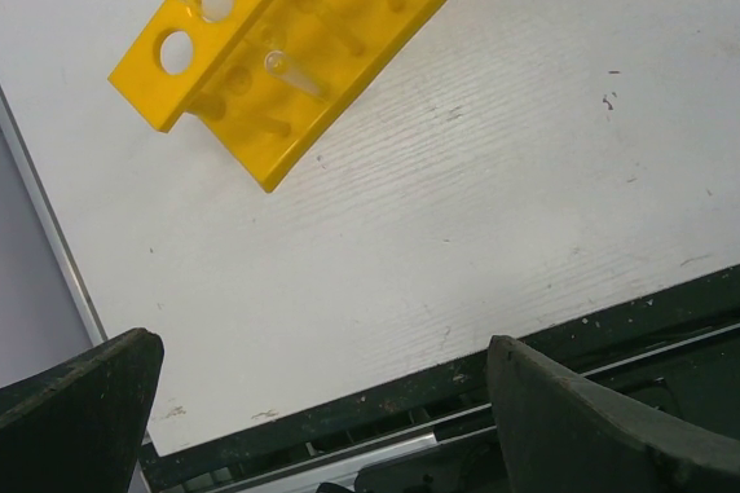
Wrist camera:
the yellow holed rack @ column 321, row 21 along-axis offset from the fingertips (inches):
9.5
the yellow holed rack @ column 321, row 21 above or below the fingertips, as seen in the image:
above
